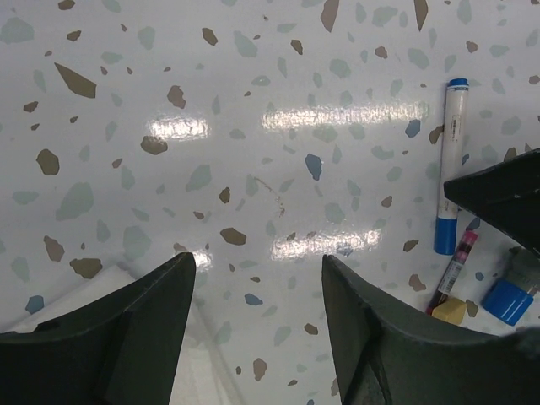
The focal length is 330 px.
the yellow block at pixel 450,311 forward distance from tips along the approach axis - 0.033 meters
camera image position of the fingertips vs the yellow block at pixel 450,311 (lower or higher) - higher
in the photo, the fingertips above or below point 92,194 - below
